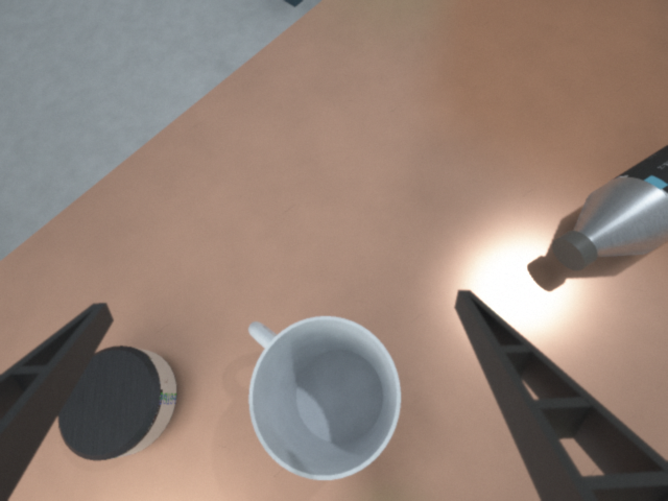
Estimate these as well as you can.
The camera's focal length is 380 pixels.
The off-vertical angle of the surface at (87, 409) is 90 degrees.
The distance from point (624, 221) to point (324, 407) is 27.1 centimetres.
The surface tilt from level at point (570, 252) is 90 degrees.
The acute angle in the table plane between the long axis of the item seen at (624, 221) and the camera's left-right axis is 31 degrees.
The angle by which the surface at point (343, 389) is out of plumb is 90 degrees.
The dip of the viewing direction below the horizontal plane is 67 degrees.
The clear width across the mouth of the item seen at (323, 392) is 8.4 centimetres.
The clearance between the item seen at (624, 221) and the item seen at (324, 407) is 17.2 centimetres.
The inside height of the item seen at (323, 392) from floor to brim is 9.4 centimetres.
